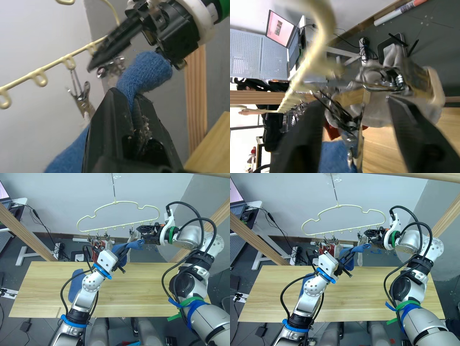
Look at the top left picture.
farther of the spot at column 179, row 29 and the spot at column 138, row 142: spot at column 179, row 29
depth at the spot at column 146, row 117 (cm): 7.2
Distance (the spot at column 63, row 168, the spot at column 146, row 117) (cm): 5.1
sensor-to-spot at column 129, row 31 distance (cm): 17.6
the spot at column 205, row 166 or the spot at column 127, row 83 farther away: spot at column 205, row 166
